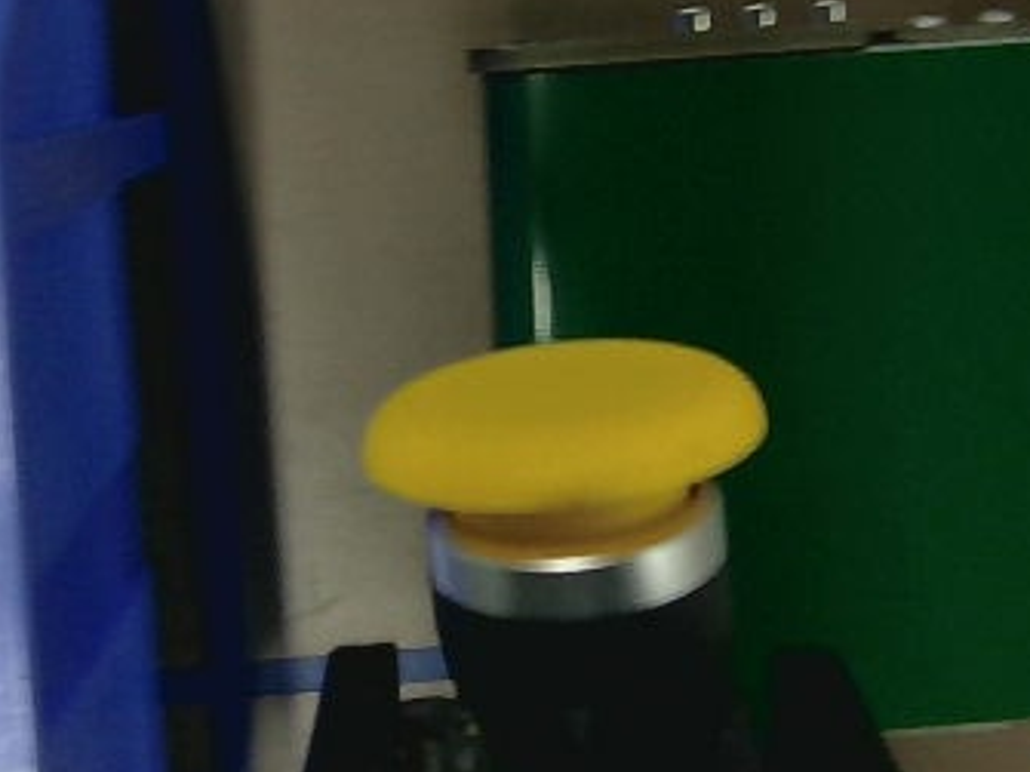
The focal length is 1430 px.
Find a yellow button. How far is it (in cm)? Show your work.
Location: (570, 429)
Edges: (367, 435), (764, 435)
Span in the image = 764 - 367 = 397 px
Physical span ≈ 4.3 cm
Distance = focal length · physical span / span in the image = 1430 · 4.3 / 397 = 15.5 cm
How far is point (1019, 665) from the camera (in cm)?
31.5
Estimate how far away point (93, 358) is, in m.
0.323
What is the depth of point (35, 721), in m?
0.238
